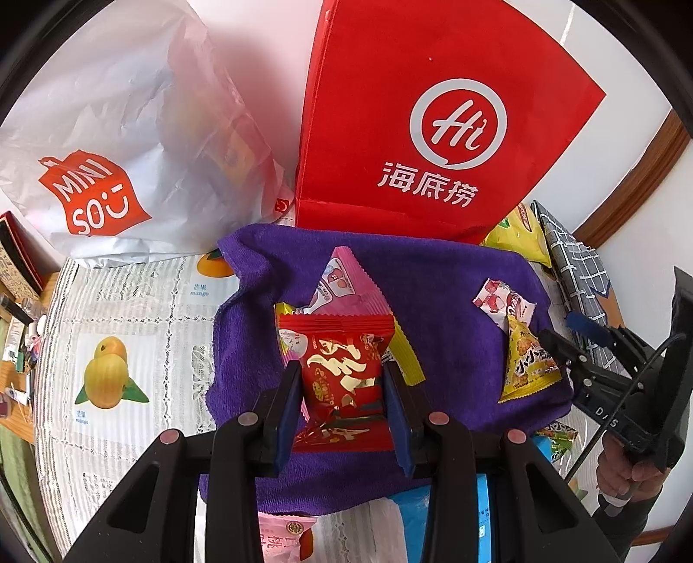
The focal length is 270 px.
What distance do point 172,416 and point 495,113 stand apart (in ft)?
1.106

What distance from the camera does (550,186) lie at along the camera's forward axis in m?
0.344

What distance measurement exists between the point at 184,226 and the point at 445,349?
0.249 metres

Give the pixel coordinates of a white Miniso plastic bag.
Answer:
(108,165)

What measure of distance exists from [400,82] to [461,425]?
0.626ft

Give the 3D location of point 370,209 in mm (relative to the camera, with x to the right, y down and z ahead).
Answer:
(27, -85, 236)

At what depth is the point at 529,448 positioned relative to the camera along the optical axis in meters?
0.055

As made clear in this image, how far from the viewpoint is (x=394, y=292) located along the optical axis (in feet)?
0.820

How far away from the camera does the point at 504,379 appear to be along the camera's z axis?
0.231 metres

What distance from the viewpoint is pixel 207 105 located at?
0.395ft

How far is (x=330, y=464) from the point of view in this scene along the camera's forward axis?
0.537ft

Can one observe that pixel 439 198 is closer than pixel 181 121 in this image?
No

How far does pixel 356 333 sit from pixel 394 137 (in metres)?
0.151

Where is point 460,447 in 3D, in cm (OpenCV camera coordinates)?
(3.3, 4.1, 6.0)

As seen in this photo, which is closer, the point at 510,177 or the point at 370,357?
the point at 370,357

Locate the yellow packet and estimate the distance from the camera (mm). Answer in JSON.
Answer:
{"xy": [529, 364], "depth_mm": 199}

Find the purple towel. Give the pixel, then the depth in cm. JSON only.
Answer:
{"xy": [438, 277], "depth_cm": 26.9}

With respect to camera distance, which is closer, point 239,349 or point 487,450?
point 487,450

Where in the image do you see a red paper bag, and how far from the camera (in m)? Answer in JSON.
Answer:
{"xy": [433, 121], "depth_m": 0.155}

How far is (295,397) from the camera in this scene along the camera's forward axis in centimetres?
9.4

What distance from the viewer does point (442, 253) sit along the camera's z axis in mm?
260
